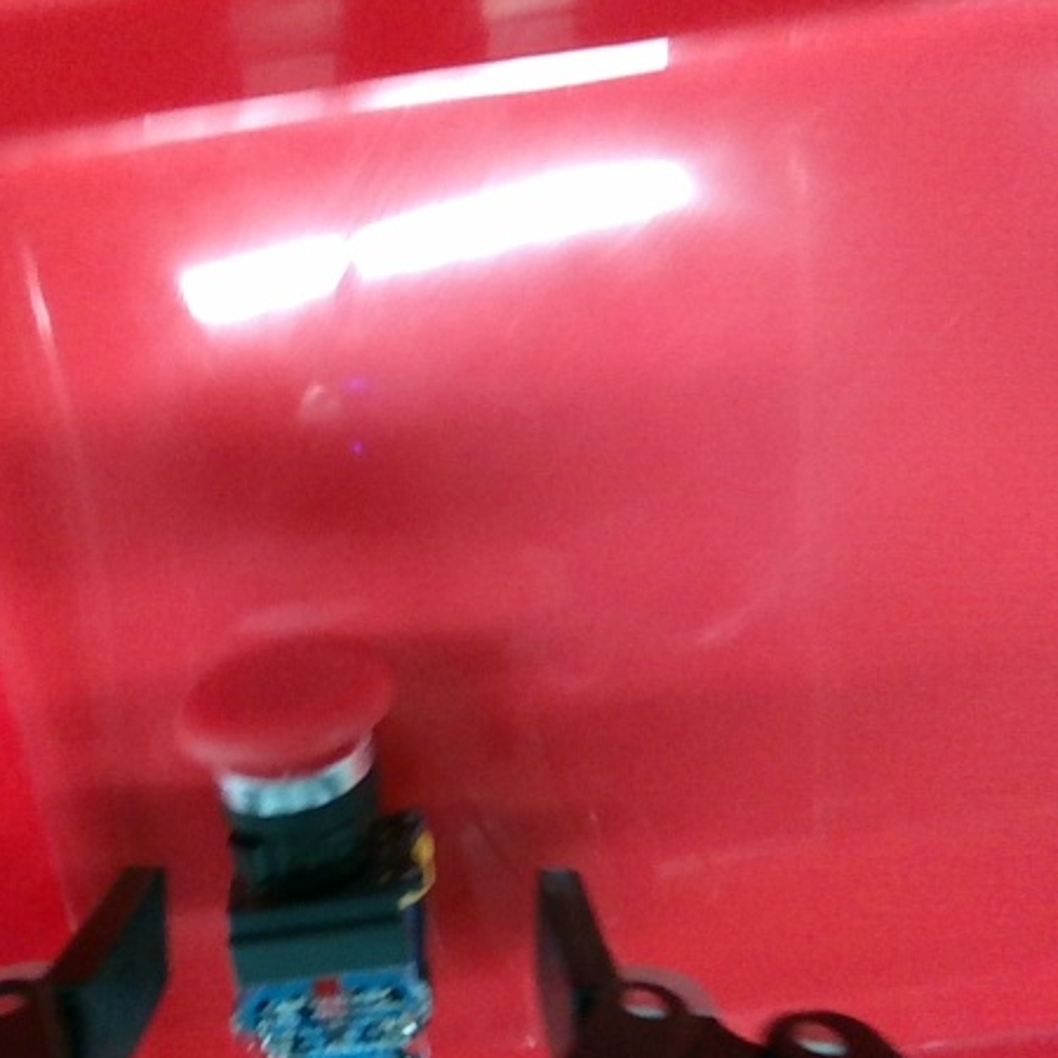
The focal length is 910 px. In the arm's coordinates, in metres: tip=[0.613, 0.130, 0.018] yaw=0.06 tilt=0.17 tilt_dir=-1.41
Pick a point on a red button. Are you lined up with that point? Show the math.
Red button: at (311, 873)
Where the gripper would land: (349, 909)
Gap right in the picture ~ -0.005 m
Gap up in the picture ~ 0.012 m
Picture right, in the arm's axes = (cos(yaw), sin(yaw)) = (cos(0.06), sin(0.06)) = (0.998, 0.060)
Picture up, in the arm's axes = (-sin(yaw), cos(yaw)) = (-0.060, 0.998)
Move = gap right * picture right + gap up * picture up = -0.005 * (0.998, 0.060) + 0.012 * (-0.060, 0.998) = (-0.006, 0.012) m
New position = tip + move = (0.613, 0.130) + (-0.006, 0.012) = (0.607, 0.142) m
Length of the move = sqrt((-0.006)**2 + 0.012**2) = 0.013 m
Lined up (within 0.02 m)? 0.013 < 0.02, so yes
